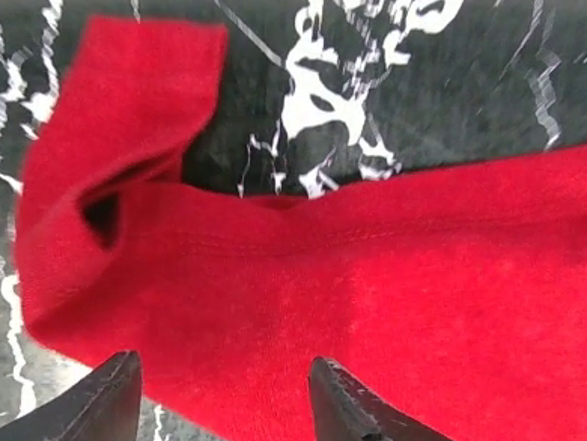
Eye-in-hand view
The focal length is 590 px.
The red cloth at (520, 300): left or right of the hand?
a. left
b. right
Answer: b
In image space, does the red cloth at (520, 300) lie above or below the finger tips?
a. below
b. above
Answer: b
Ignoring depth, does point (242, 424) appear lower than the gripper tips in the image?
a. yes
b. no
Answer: a
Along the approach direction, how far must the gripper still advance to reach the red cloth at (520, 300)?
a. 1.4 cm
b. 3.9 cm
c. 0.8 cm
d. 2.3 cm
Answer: b
